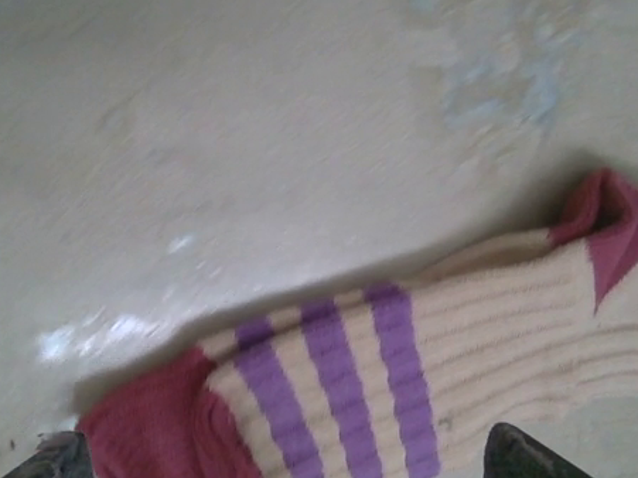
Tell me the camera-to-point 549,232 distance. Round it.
19 centimeters
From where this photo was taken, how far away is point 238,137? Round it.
14 centimeters
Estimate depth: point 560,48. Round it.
17 centimeters
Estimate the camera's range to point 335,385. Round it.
18 centimeters
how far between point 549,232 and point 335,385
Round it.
9 centimeters
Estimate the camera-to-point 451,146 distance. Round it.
17 centimeters
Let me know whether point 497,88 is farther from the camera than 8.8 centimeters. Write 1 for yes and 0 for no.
1
